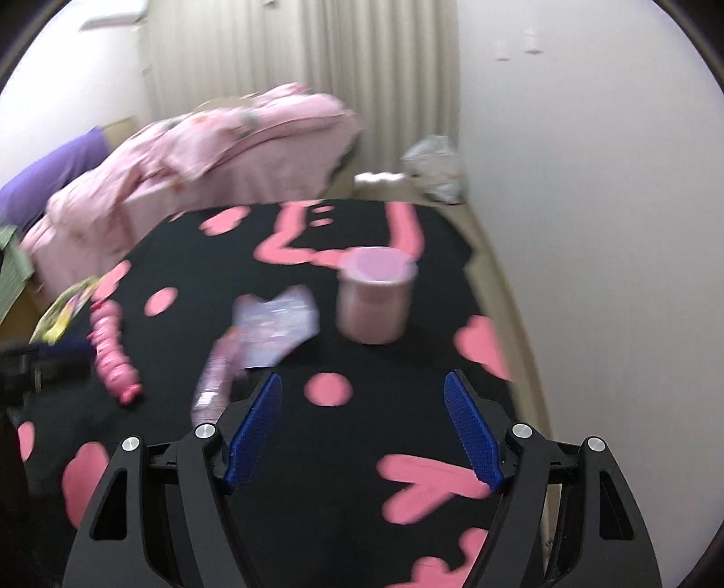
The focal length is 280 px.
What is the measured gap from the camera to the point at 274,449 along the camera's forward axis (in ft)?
0.533

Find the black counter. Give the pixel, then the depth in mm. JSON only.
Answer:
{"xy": [362, 520], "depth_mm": 130}

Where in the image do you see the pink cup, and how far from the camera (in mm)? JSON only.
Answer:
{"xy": [376, 296], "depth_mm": 201}

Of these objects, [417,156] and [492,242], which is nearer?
[492,242]

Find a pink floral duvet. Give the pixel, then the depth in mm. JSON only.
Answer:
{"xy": [217, 149], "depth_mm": 413}

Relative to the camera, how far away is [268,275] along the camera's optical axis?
0.986 feet

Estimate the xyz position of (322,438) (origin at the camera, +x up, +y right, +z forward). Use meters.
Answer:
(-0.090, -0.027, 0.171)

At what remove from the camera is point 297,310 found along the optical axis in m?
0.238

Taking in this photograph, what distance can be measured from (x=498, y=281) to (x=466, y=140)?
1.023 m

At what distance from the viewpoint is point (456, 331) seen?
24.6 cm

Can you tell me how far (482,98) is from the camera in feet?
3.422

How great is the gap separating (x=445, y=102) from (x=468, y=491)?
2.276 m

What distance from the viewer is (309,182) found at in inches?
29.79

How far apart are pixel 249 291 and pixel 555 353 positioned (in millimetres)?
744

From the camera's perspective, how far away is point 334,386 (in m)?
0.202

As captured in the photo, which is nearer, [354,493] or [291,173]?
[354,493]

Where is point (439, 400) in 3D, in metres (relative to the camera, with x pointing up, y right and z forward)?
(-0.072, 0.057, 0.194)

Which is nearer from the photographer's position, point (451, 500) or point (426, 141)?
point (451, 500)

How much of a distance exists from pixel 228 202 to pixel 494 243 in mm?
1083

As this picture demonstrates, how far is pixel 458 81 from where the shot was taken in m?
1.410

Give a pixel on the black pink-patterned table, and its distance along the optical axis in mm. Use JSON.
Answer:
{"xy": [362, 407], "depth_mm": 190}
